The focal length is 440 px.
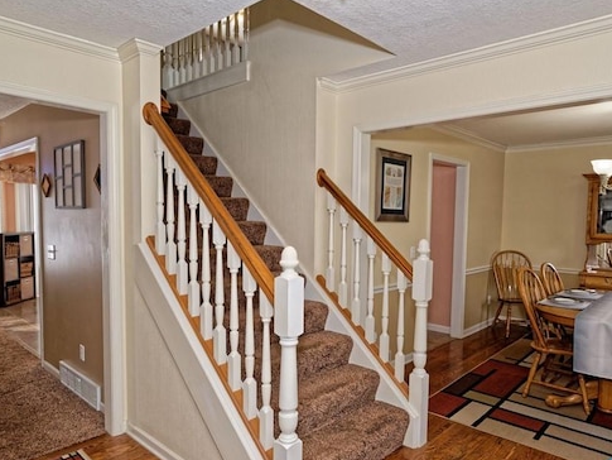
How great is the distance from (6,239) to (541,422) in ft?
23.9

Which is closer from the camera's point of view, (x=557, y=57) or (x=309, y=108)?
(x=557, y=57)

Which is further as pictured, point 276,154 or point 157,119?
point 276,154

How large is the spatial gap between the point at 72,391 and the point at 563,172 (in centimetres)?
561

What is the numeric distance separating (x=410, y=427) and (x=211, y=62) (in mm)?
3231

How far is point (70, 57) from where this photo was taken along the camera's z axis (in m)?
2.59

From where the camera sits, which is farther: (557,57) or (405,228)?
(405,228)

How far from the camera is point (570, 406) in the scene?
3.21 metres

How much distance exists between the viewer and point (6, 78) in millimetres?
2377

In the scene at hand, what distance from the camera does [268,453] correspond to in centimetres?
200

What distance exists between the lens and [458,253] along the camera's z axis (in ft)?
16.5

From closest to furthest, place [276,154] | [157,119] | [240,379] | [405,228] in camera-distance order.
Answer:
[240,379]
[157,119]
[276,154]
[405,228]

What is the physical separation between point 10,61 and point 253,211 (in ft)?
5.77

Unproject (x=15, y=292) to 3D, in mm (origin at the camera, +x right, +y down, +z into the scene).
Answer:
(-4425, 964, 7035)

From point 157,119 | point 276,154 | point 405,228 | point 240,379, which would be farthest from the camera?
point 405,228

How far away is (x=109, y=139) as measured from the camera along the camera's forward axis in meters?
2.77

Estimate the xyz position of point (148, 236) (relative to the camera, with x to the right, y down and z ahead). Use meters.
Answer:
(-0.93, 0.04, 2.68)

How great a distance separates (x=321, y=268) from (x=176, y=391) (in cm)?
125

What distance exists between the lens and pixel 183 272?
2.46 m

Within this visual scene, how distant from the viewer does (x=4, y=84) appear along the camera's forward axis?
237 cm

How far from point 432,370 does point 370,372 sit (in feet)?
4.77

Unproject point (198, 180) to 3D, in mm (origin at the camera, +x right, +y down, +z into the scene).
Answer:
(-558, -259, 2373)

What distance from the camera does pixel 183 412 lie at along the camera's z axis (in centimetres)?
241
